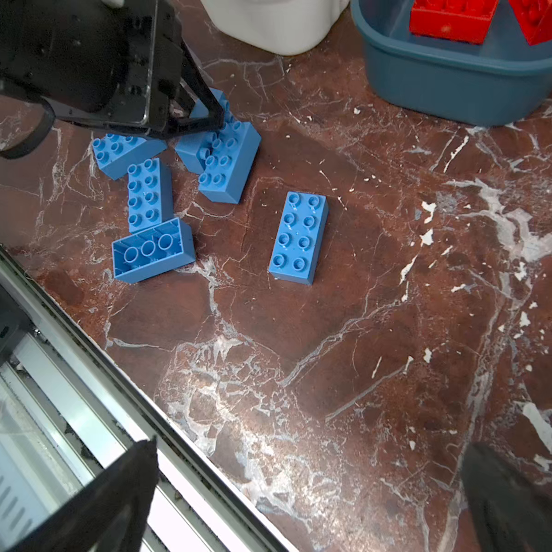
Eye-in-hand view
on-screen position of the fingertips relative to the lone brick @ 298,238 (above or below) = below
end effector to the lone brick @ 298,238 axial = 0.163 metres
